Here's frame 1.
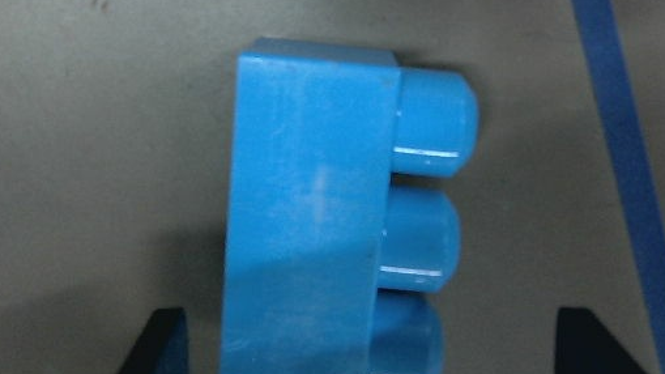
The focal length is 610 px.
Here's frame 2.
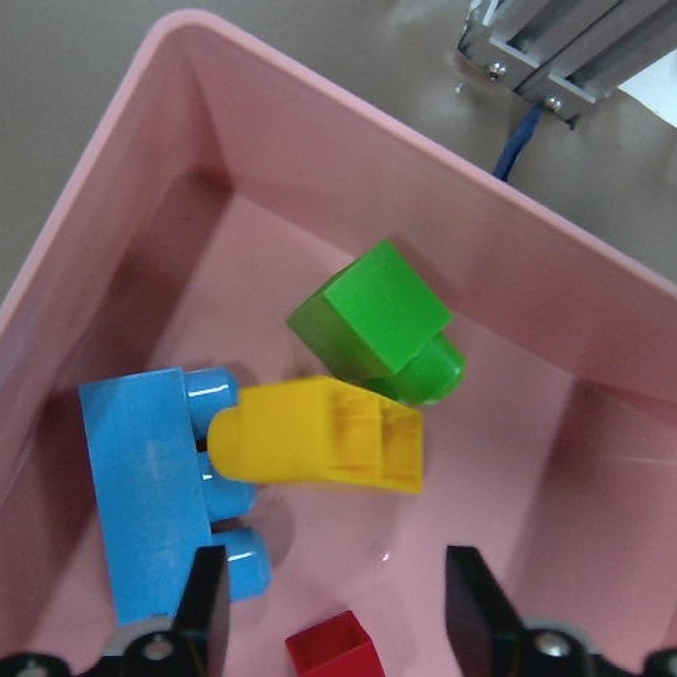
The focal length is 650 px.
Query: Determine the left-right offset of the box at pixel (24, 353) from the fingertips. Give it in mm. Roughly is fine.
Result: left: 93 mm
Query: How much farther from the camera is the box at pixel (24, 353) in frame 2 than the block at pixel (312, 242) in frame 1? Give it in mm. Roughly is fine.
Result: 47 mm
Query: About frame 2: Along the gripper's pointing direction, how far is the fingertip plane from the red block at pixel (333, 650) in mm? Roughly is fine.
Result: 86 mm
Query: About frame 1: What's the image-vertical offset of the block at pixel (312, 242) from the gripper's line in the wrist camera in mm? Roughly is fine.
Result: up: 24 mm
